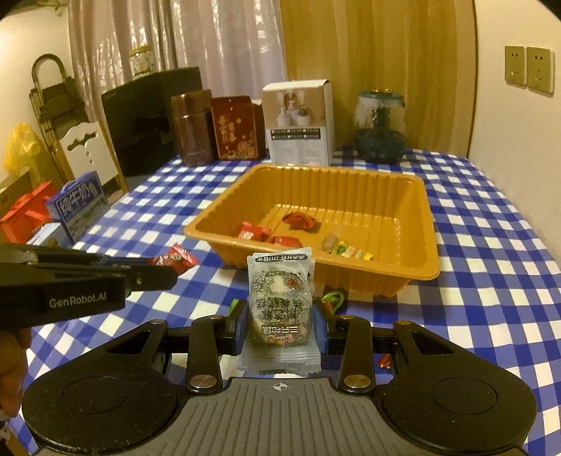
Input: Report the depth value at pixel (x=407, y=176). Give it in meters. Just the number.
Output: 0.35
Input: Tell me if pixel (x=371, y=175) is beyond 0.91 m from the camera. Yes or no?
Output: no
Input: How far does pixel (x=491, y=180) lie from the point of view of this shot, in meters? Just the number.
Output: 0.47
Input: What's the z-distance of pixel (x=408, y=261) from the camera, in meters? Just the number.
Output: 0.27
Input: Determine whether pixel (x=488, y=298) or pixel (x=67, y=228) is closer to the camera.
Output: pixel (x=488, y=298)
